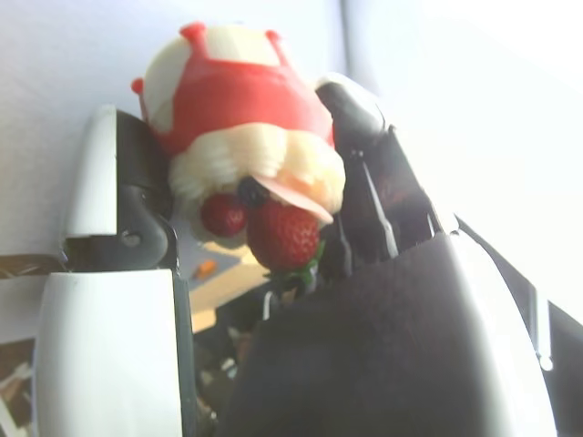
Taking depth into account, pixel [10, 125] and pixel [46, 48] are 6.3cm apart.
Measured from the camera, pixel [46, 48] is 18.7cm away.
The distance between the camera and pixel [367, 40] comes out to 37.6cm.
Of pixel [10, 125] and pixel [519, 291], the one farther from the camera is pixel [519, 291].
The distance between the camera and pixel [35, 131] comes out to 22.1cm.
The camera sees pixel [12, 62] at a depth of 18.0cm.
